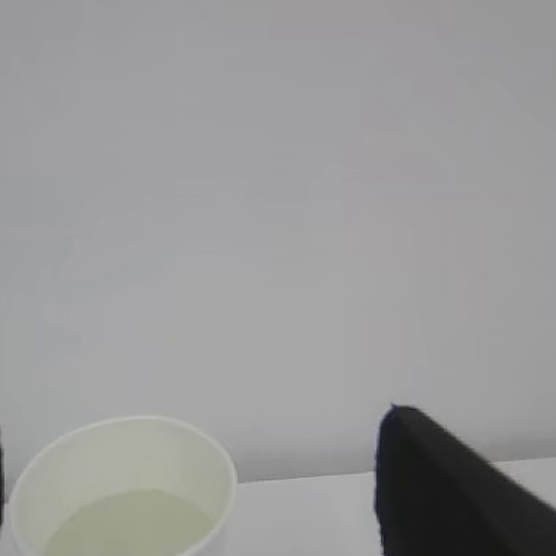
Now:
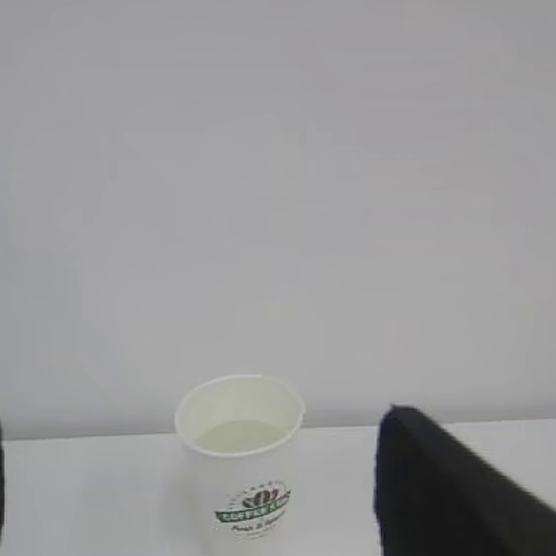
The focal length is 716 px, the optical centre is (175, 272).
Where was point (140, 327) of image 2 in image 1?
out of view
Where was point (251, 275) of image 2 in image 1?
[150, 260]
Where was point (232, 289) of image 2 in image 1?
[122, 283]
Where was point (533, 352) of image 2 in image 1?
[537, 365]
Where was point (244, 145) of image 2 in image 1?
[134, 49]
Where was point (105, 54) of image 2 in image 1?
out of view
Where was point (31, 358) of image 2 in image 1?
out of view
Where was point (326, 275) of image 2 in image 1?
[259, 259]
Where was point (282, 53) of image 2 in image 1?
out of view
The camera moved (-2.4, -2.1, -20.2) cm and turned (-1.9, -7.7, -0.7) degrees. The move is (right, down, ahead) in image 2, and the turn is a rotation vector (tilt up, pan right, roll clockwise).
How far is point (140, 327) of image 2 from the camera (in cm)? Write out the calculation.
In image 1: out of view, so can't triangulate
Depth ≈ 62.2 cm
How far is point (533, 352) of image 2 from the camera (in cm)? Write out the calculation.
In image 1: (537, 365)
Lens distortion: small
With the camera's turn undone = (537, 365) rotated by (1.9, 7.7, 0.7) degrees = (664, 353)
Parallax in x = 664 - 533 = 131 px
Pixels from centre = 664 - 175 = 489 px
Depth = (focal length × move right - pixels from centre × move ahead) / parallax = (716 × (-2.4) - 489 × (-20.2)) / 131 = (-1718.4 - (-9877.8)) / 131 = 8159.4 / 131 = 62.3 cm
